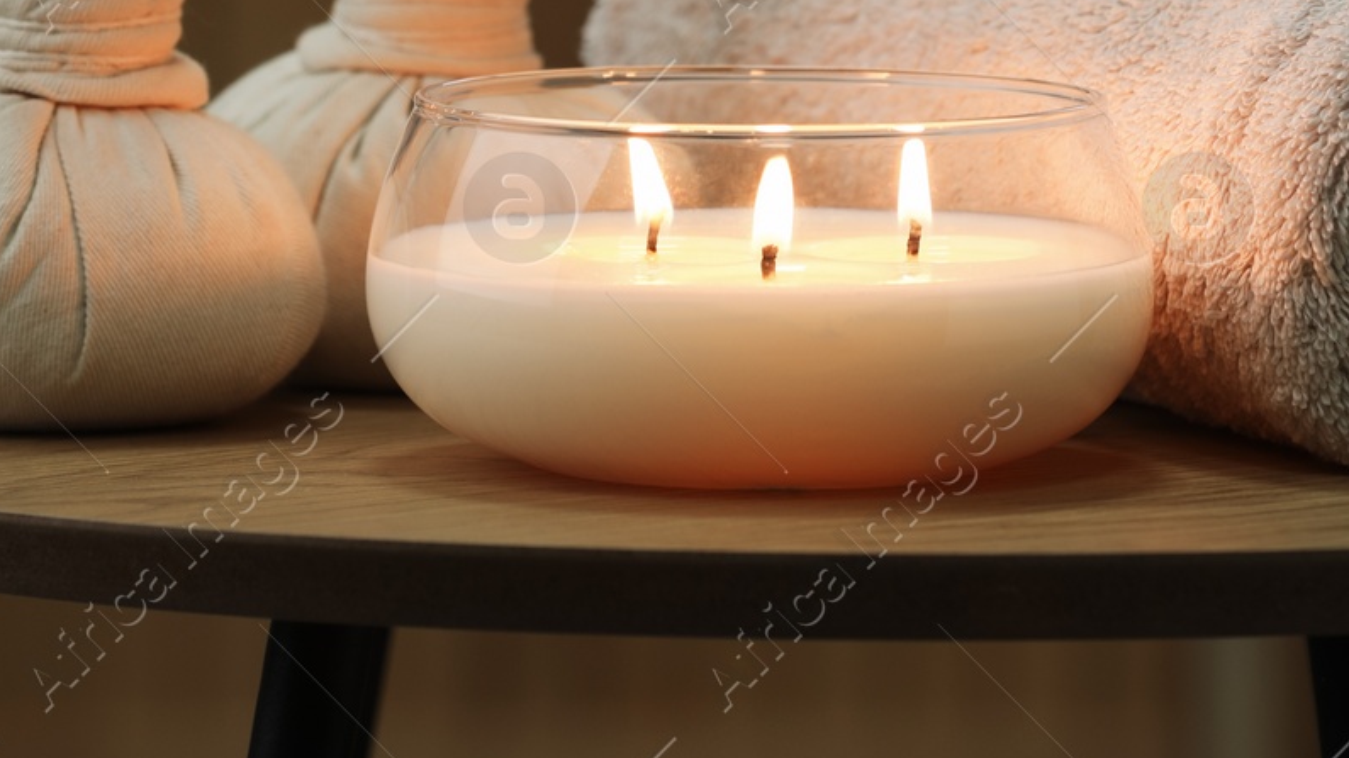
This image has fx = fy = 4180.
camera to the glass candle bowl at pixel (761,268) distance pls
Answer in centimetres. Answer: About 76.2 centimetres.
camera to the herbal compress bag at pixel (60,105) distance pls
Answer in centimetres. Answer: About 82.9 centimetres.
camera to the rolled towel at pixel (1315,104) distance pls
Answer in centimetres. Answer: About 77.4 centimetres.
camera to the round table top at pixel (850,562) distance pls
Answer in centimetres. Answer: About 70.6 centimetres.
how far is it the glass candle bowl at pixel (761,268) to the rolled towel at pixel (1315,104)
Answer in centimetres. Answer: About 10.7 centimetres.
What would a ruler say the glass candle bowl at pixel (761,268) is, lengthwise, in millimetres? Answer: About 143 millimetres.
